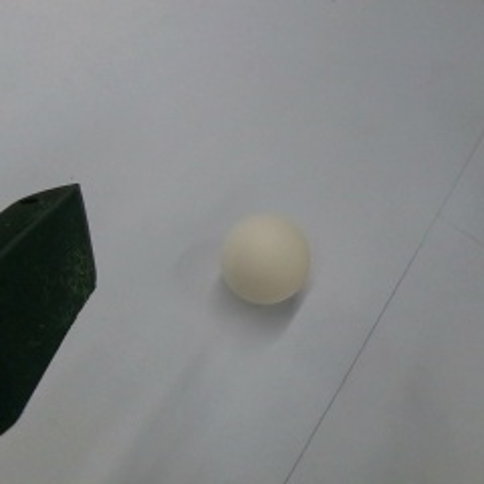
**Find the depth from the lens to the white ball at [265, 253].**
It's about 17.8 centimeters away.

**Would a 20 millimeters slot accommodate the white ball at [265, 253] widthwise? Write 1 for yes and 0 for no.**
0

